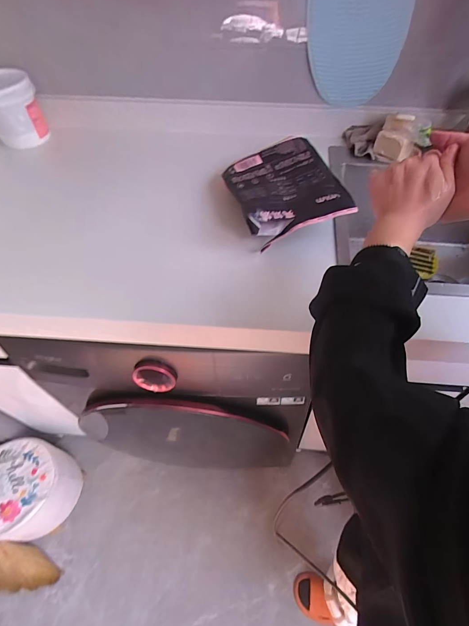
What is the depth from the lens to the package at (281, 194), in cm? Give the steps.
Edge pixels: (245, 222), (340, 181)
Real size parallel to the image plane ≈ 18.9 cm
Size in pixels = √((340 − 245)² + (222 − 181)²) = 103 px
Focal length ≈ 330 px
Depth = focal length × real size ÷ size in pixels = 330 × 18.9 ÷ 103 = 60.6 cm
